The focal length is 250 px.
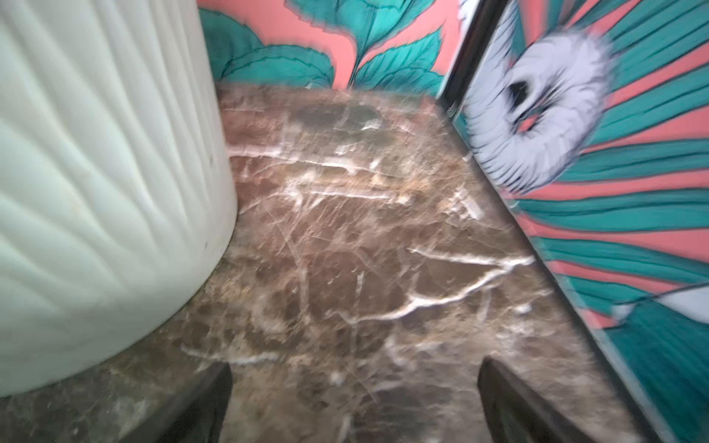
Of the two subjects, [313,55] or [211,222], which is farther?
[313,55]

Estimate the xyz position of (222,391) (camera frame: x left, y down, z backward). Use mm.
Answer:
(46, 55, -89)

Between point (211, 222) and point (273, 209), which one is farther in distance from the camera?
point (273, 209)

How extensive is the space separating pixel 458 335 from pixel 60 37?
235mm

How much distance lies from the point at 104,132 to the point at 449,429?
21.7cm

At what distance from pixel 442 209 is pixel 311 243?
14.2 cm

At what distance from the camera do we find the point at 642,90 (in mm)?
214

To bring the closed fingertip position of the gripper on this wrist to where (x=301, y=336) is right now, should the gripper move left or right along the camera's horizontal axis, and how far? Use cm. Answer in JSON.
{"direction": "left", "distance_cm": 3.5}

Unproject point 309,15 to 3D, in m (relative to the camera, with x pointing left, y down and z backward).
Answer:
(0.057, -0.274, -0.343)

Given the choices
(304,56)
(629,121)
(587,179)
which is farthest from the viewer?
(304,56)

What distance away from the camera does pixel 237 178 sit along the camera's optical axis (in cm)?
24.5

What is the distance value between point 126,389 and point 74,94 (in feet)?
0.49

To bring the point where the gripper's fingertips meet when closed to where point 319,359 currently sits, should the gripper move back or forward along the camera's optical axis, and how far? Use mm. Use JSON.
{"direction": "forward", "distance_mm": 70}

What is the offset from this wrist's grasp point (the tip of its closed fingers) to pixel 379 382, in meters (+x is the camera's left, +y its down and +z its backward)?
(-0.018, 0.044, -0.067)

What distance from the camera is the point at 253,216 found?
0.728ft

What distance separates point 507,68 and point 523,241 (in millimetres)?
245

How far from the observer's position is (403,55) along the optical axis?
0.40 metres

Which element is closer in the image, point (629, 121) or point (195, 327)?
point (195, 327)

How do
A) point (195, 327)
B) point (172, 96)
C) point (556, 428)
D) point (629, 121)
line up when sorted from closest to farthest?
point (556, 428) < point (172, 96) < point (195, 327) < point (629, 121)

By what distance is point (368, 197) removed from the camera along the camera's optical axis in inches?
10.04

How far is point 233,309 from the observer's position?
0.574ft

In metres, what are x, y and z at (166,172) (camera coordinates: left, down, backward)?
(0.085, -0.023, -0.114)

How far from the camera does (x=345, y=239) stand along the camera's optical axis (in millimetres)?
222

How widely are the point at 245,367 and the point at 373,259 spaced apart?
11.8 centimetres

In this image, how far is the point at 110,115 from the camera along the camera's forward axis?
0.08 meters

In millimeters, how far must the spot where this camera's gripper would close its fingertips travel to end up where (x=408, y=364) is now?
93

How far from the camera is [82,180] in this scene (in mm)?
84
